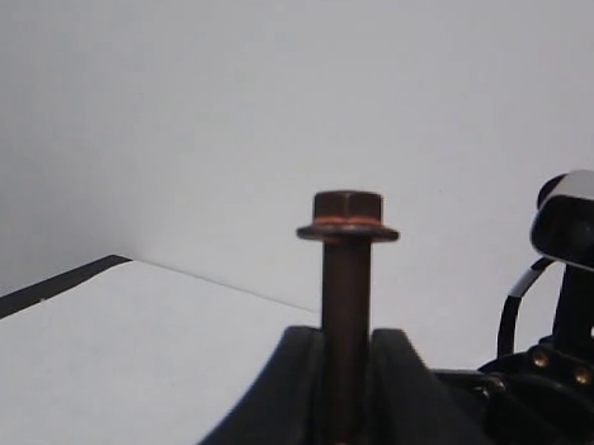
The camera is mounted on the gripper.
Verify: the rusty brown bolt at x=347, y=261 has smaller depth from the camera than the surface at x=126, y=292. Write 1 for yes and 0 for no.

1

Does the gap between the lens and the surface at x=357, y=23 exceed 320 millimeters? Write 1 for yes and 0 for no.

1

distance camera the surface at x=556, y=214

about 190 millimeters

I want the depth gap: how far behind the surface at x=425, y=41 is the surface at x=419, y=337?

about 108 millimeters

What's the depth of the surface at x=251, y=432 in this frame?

about 81 millimeters

